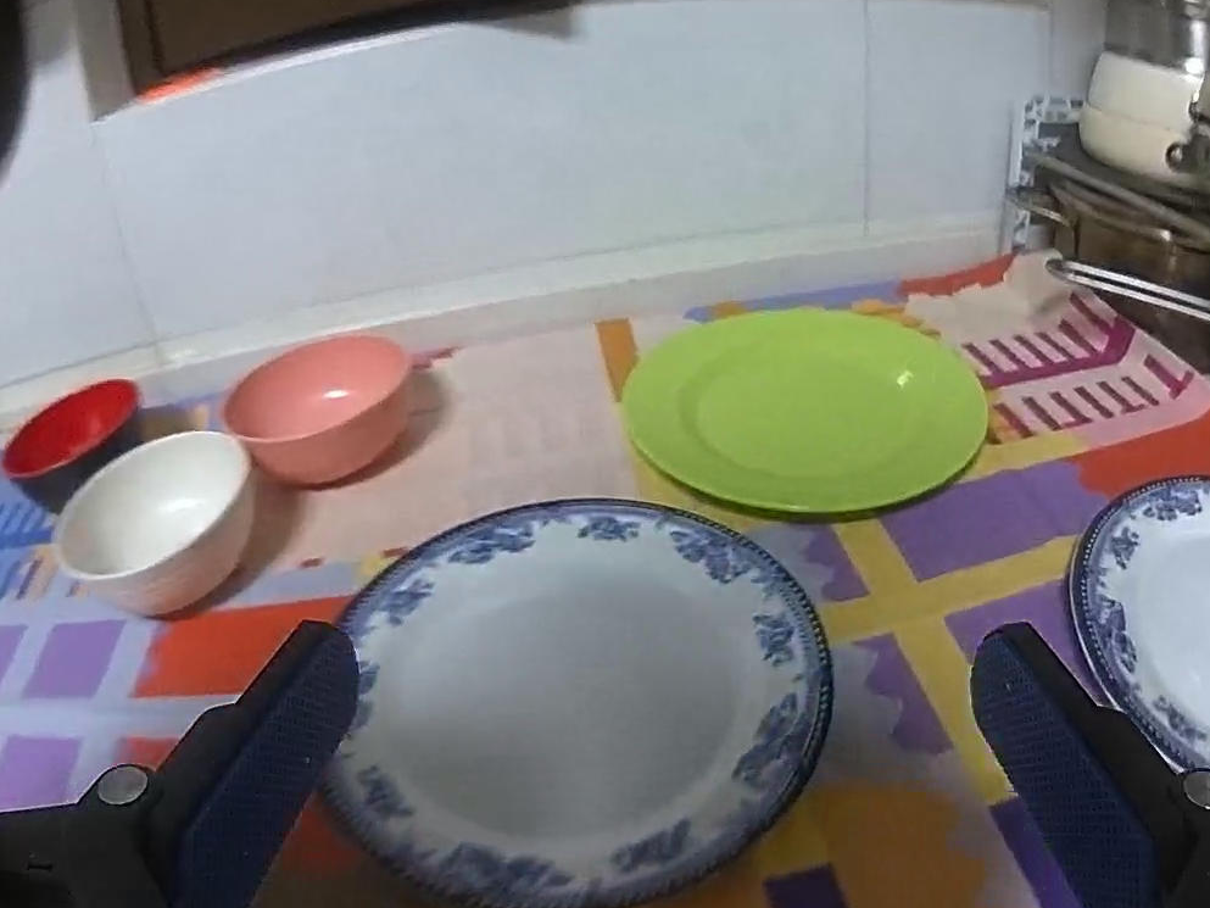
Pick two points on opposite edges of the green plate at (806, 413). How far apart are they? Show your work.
True size ≈ 21.5 cm
Edges: (624, 394), (984, 428)
Size in pixels = √((984 − 624)² + (428 − 394)²) = 362 px
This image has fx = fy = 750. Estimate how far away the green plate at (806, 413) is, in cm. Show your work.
Depth = focal length × true size ÷ size in pixels = 750 × 21.5 ÷ 362 = 44.5 cm
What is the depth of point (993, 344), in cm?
51.8
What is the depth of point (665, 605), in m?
0.33
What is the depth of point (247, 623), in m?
0.33
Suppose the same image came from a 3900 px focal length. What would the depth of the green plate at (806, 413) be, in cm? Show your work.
Depth = focal length × true size ÷ size in pixels = 3900 × 21.5 ÷ 362 = 231.6 cm
